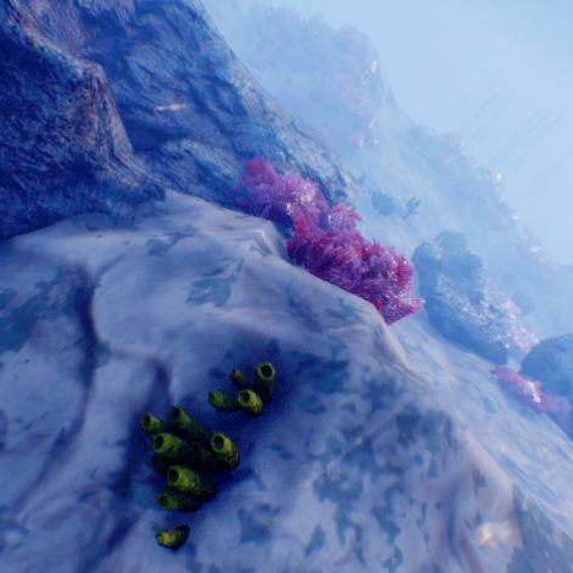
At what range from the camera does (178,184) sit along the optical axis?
17.3 ft

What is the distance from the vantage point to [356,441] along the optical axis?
287 centimetres

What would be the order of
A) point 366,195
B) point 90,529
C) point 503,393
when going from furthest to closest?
point 366,195
point 503,393
point 90,529

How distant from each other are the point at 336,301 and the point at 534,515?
2.50 m

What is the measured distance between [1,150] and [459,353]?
10039 millimetres

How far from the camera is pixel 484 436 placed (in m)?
7.43

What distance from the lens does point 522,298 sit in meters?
19.7

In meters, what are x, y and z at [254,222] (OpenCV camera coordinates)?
(-0.40, -0.78, 4.83)

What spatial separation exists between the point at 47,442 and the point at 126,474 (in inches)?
29.9

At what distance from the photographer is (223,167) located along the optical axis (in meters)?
5.78

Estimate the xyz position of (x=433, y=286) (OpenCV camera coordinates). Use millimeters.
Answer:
(4428, 7, 12035)

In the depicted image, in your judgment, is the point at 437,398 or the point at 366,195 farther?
the point at 366,195

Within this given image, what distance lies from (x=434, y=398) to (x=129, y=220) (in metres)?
3.86

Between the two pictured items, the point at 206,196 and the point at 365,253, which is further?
the point at 206,196

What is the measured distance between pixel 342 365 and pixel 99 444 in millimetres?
1983

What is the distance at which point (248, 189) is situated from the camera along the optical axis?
557 cm

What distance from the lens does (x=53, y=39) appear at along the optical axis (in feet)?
14.1

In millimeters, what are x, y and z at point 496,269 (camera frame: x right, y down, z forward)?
(11135, -900, 21360)

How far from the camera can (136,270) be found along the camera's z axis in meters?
3.77

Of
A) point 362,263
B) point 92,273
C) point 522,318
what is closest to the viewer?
point 92,273

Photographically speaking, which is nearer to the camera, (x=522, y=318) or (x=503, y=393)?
(x=503, y=393)

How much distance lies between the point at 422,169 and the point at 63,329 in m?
22.0

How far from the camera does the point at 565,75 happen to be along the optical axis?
168 feet
